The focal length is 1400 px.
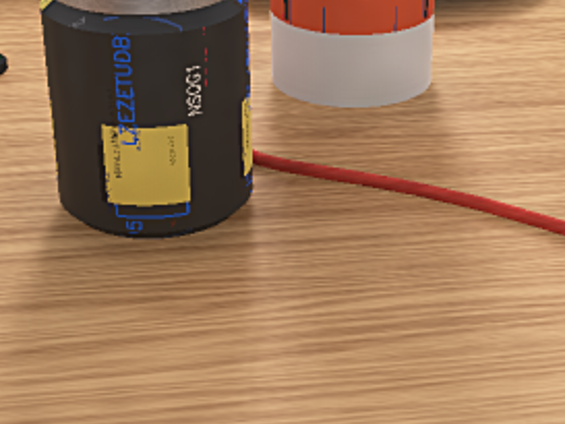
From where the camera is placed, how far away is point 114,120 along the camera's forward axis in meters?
0.58

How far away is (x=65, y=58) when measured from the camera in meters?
0.58

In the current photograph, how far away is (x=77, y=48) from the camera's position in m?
0.57

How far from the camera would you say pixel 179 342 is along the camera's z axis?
534 mm

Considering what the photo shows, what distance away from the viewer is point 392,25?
0.72 meters

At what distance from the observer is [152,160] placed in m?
0.58
